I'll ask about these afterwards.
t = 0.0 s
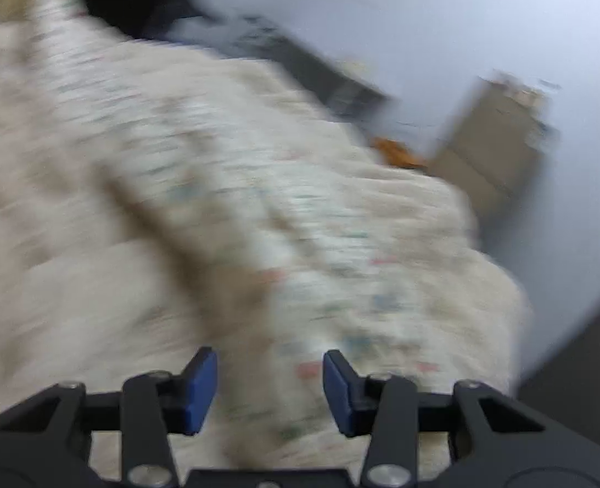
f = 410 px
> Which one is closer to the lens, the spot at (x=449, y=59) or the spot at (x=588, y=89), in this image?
The spot at (x=588, y=89)
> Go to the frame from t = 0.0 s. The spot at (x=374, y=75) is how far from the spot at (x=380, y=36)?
0.25 meters
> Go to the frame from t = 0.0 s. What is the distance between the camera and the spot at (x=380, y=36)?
2.12 meters
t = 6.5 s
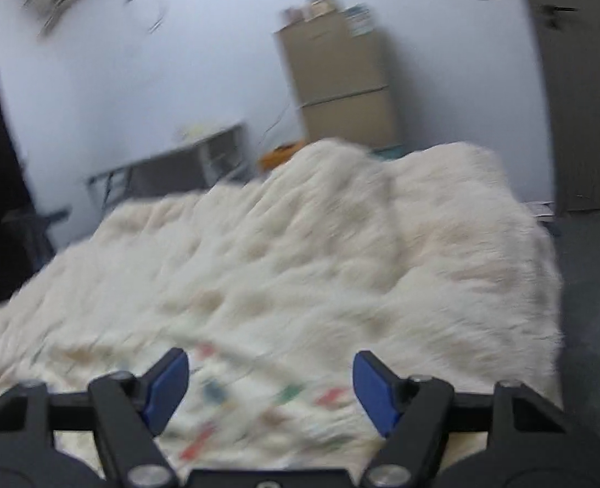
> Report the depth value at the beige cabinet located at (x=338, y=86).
1.50 meters
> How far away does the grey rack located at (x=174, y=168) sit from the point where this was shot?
2.18 meters
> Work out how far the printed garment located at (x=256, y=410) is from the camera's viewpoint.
0.23 meters
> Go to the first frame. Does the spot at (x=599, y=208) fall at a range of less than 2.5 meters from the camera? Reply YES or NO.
YES
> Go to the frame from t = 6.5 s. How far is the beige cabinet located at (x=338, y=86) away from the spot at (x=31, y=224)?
1.44 meters
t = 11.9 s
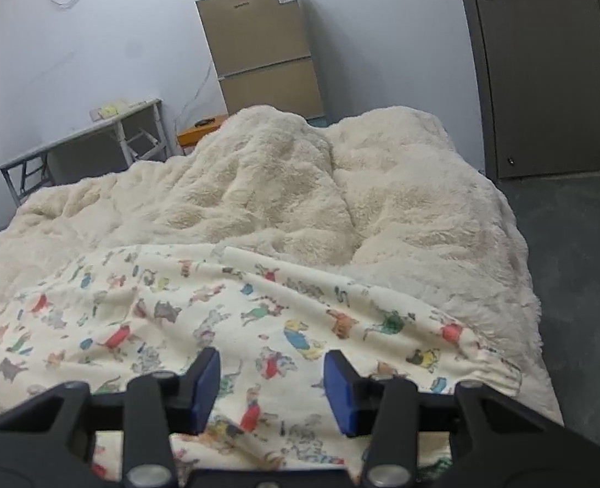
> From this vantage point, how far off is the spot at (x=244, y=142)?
0.61 meters
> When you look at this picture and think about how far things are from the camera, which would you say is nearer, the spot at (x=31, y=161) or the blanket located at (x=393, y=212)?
The blanket located at (x=393, y=212)
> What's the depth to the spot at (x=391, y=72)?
1.64 meters
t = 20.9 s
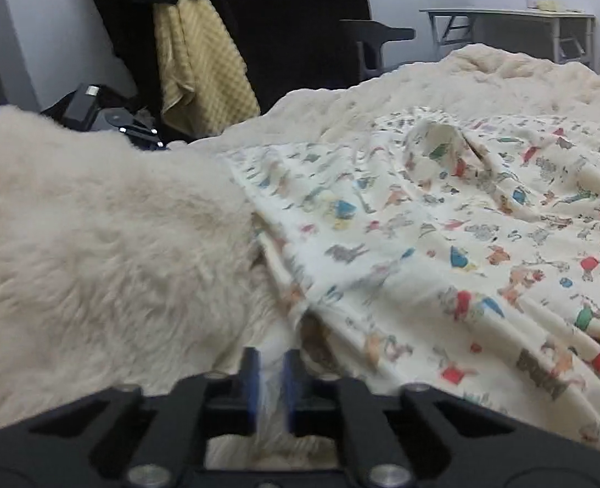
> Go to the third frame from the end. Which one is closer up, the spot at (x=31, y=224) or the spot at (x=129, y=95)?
The spot at (x=31, y=224)
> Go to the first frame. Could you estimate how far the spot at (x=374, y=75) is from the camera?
2.17 meters
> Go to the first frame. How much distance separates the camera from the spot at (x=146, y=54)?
1.03 meters
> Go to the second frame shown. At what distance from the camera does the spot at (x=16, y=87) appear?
2.02 meters
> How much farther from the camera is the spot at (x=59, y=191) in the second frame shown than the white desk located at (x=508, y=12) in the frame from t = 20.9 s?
0.73 meters
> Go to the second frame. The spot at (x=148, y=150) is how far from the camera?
2.39 meters
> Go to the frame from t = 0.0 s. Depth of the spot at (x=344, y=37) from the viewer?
2.25 meters
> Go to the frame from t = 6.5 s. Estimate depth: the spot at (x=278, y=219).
0.64 meters
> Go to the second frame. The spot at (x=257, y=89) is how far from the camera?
1.99 meters
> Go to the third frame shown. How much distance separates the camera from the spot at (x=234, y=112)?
1.50 meters
